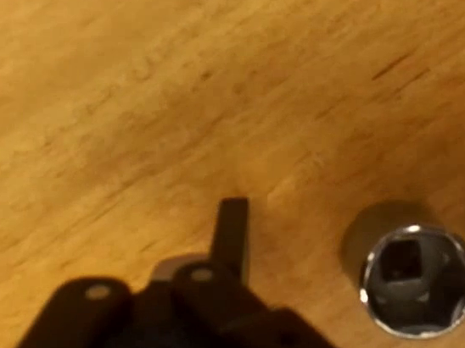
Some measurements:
Do you know how wide the socket at (420, 281) is? Answer in m.
Answer: 0.034 metres.
Estimate the distance from the camera to the socket at (420, 281). Answer in m.
Answer: 0.146 metres.
